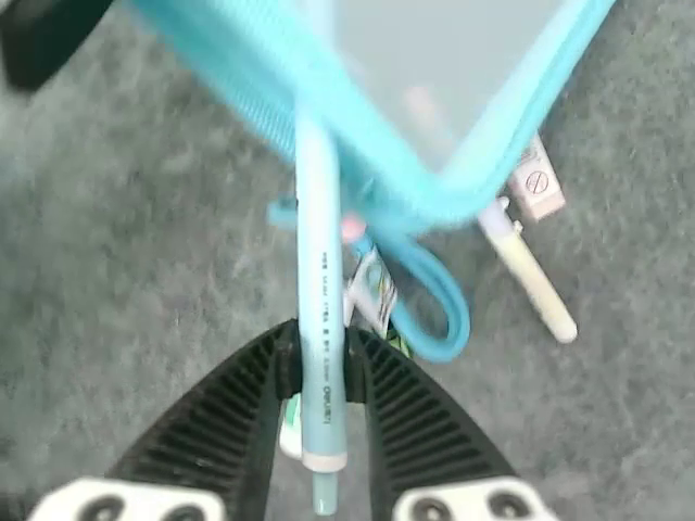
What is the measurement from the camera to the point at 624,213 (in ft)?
0.794

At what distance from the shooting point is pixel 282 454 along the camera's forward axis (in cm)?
24.9

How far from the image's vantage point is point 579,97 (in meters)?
0.232

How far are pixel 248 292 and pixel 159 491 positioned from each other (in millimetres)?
162

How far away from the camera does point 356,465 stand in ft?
0.829

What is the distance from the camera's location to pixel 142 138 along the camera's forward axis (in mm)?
219

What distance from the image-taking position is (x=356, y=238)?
0.743 ft

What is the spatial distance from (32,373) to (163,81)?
151 mm

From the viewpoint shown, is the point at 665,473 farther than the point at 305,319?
Yes

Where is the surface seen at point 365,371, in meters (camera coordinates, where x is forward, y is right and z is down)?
(0.116, 0.002, 0.026)

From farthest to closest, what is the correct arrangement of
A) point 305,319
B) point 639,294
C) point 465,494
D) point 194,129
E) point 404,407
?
point 639,294
point 194,129
point 305,319
point 404,407
point 465,494

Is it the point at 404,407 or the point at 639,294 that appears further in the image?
the point at 639,294

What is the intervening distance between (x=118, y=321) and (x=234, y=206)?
78 millimetres

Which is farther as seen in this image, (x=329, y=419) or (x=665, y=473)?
(x=665, y=473)

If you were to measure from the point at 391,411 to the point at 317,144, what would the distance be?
0.071 metres

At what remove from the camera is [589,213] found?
0.240 metres

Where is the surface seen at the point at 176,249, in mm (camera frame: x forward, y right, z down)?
(228, -84, -6)

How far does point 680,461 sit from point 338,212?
0.258 metres

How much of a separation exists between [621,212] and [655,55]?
0.075 m

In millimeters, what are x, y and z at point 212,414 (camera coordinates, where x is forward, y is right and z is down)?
(96, -28, 30)

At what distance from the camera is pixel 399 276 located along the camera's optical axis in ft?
0.780

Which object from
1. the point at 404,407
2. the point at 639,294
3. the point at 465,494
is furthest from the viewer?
the point at 639,294

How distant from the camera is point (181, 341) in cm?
23.6
